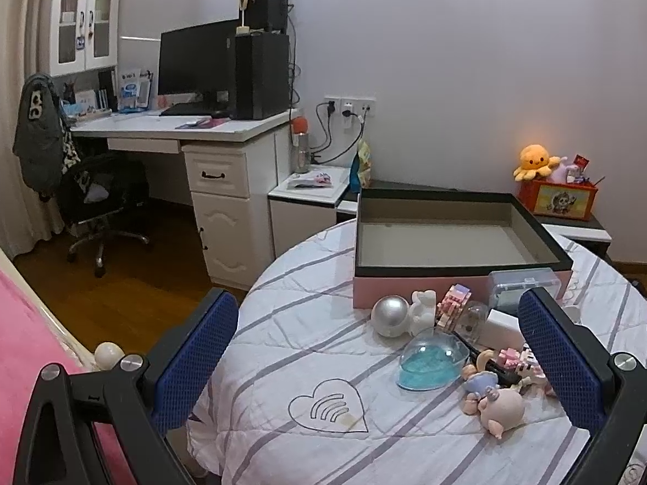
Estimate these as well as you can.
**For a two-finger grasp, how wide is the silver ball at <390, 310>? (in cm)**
3.8 cm

